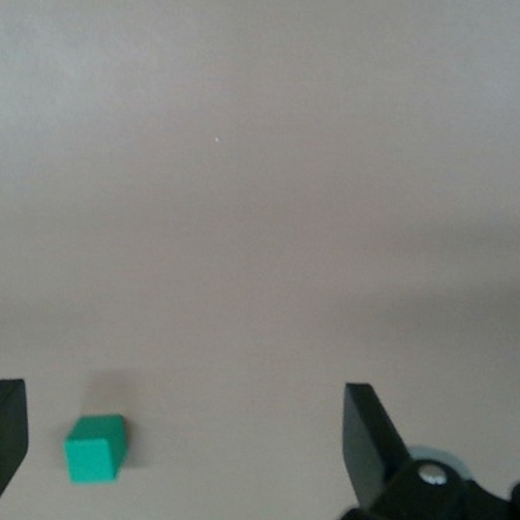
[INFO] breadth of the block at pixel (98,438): 7 centimeters.
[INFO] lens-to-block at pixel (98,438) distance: 55 centimeters.
